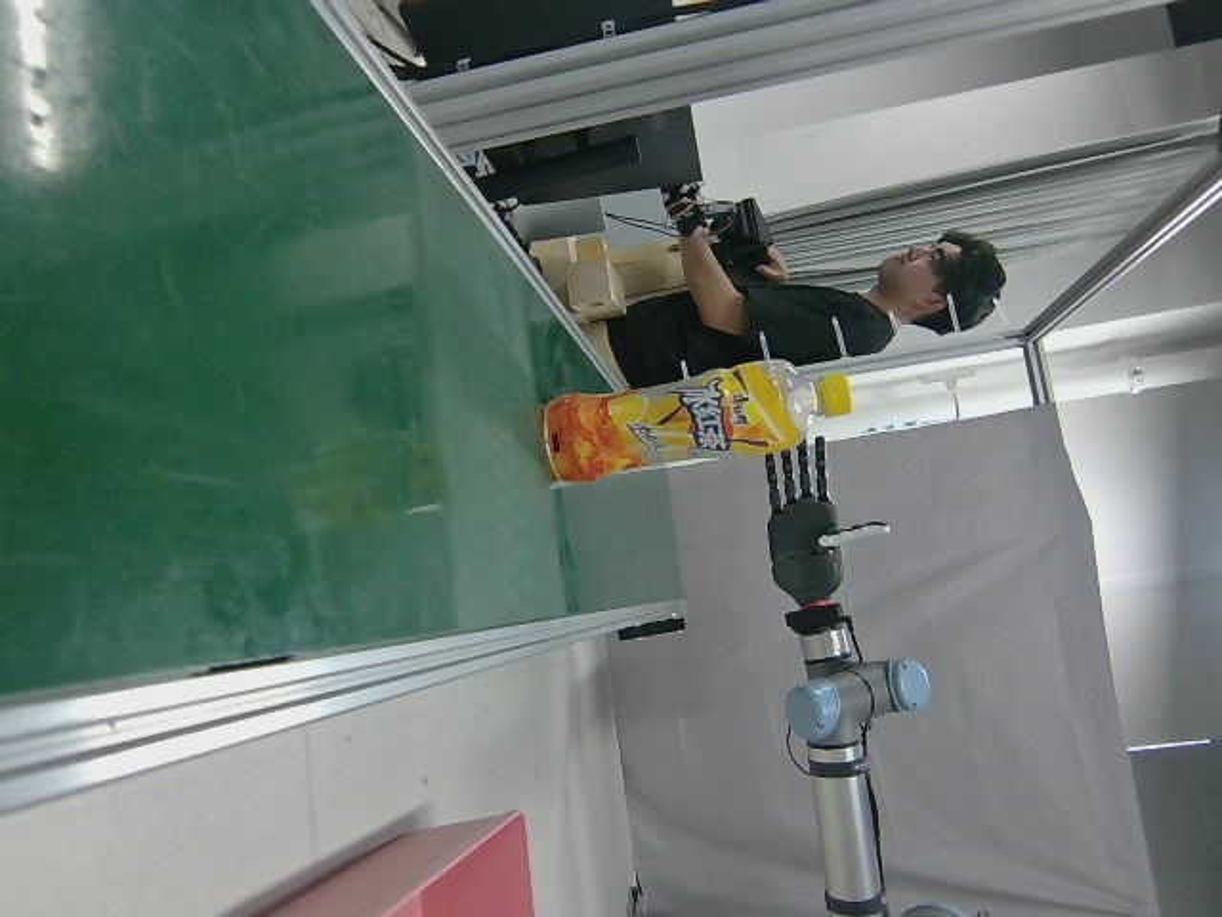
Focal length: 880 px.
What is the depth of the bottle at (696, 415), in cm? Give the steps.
True span ≈ 5.9 cm
Opposite edges: (691, 378), (703, 455)
Span in pixels = √((703 − 691)² + (455 − 378)²) = 78 px
Distance = focal length × true span ÷ span in pixels = 880 × 5.9 ÷ 78 = 66.6 cm
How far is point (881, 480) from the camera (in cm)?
170.4
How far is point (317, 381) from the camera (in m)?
0.29
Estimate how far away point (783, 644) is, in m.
1.69
